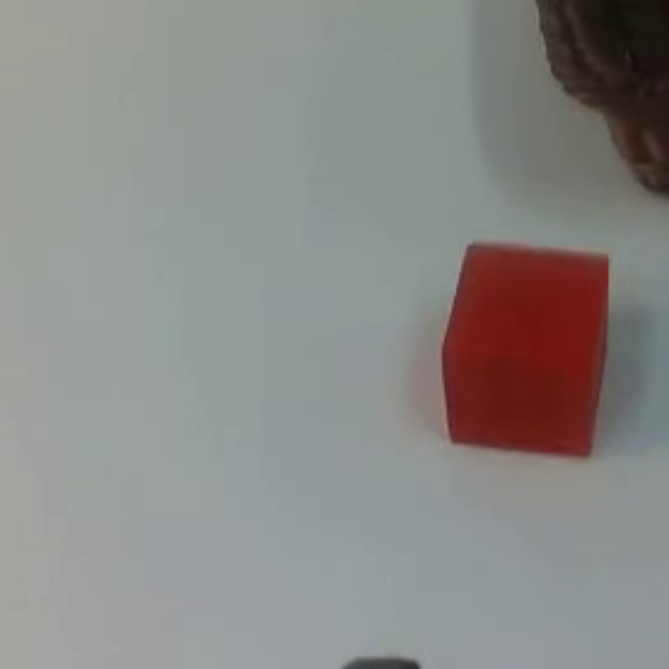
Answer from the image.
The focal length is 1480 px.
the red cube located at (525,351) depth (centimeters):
46.4
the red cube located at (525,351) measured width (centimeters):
5.1
